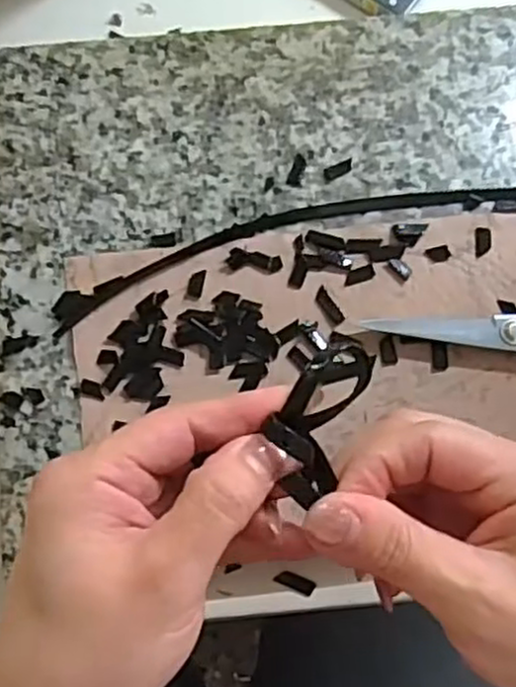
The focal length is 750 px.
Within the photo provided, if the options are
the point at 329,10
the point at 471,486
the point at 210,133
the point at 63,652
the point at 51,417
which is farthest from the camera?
the point at 329,10

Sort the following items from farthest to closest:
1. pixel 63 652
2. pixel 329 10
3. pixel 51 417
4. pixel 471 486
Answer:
pixel 329 10
pixel 51 417
pixel 471 486
pixel 63 652

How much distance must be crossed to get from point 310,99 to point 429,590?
27.7cm

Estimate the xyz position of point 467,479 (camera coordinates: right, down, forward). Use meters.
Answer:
(0.065, 0.042, 0.229)

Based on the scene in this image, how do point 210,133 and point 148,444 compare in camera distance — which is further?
point 210,133

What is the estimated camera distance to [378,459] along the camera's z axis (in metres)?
0.234

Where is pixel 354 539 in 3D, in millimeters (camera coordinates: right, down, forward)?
(29, 59, 223)

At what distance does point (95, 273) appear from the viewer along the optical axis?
0.373m

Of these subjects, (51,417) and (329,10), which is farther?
(329,10)

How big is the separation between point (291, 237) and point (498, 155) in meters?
0.121

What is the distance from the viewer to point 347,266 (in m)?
0.375

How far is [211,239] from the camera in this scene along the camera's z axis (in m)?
0.380

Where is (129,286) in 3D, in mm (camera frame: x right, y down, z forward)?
(-63, -28, 371)

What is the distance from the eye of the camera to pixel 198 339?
0.364 m

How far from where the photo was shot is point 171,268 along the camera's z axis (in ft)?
1.225

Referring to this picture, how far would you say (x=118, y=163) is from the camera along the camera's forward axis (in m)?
0.392

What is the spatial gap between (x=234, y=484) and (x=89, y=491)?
0.043 meters

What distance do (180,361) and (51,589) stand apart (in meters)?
0.164

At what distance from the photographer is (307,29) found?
0.416 meters

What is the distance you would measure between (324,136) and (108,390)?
0.574 ft

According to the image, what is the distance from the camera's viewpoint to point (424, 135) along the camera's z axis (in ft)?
1.306

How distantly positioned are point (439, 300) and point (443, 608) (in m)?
0.185
